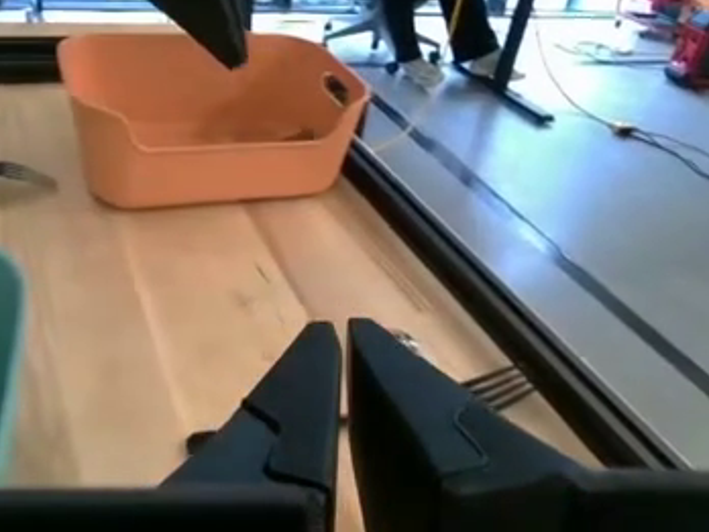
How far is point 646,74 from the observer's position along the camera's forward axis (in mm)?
4105

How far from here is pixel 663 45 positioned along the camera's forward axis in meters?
4.259

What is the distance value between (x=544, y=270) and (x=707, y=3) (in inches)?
116.59

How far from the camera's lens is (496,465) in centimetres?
6.3

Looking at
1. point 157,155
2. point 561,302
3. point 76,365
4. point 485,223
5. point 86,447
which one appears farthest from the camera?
point 485,223

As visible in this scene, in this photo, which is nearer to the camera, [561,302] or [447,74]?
[561,302]

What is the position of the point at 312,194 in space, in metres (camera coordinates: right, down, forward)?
(-0.032, -0.053, 0.489)

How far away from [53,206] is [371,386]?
39.4cm

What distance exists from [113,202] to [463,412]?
0.385 metres

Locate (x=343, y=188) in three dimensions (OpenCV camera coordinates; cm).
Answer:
(-1.0, -6.0, 50.6)

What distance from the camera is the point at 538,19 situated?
4094 mm

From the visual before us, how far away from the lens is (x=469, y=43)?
3.313 m

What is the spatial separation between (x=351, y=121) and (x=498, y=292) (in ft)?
0.504

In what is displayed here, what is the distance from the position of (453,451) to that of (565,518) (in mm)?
25

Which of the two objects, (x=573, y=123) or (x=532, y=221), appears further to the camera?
(x=573, y=123)

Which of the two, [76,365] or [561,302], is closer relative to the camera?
[76,365]

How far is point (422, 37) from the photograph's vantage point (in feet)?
11.361

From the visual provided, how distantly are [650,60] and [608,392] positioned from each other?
14.508 ft

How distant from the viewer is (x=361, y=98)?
17.98 inches

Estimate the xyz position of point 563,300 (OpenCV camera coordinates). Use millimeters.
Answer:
(609, 100, 2043)

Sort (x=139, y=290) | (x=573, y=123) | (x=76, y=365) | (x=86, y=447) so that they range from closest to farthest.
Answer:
(x=86, y=447) < (x=76, y=365) < (x=139, y=290) < (x=573, y=123)

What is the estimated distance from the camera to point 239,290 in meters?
0.383

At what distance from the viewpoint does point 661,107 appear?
3632mm
